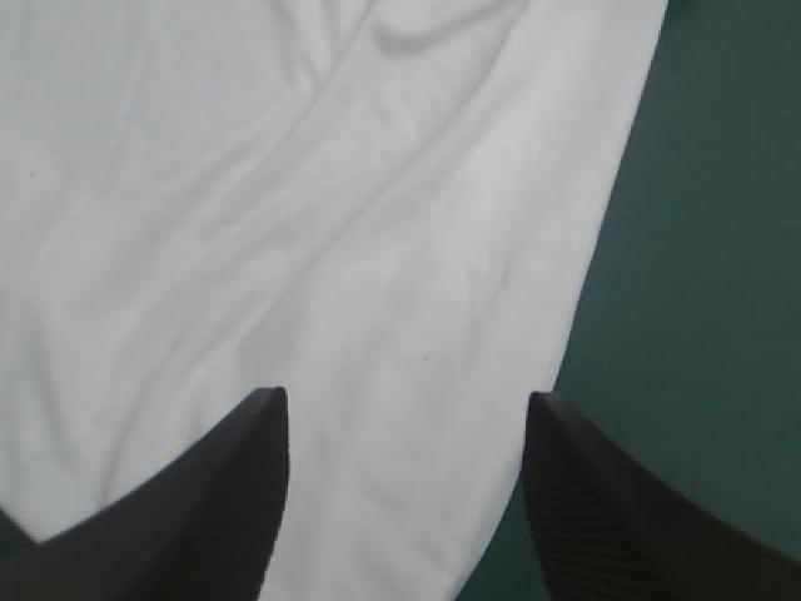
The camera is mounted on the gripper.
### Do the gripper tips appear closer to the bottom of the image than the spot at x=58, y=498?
no

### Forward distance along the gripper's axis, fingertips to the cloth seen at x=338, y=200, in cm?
21

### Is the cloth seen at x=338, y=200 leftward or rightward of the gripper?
left

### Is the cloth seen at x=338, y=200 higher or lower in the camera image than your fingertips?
higher

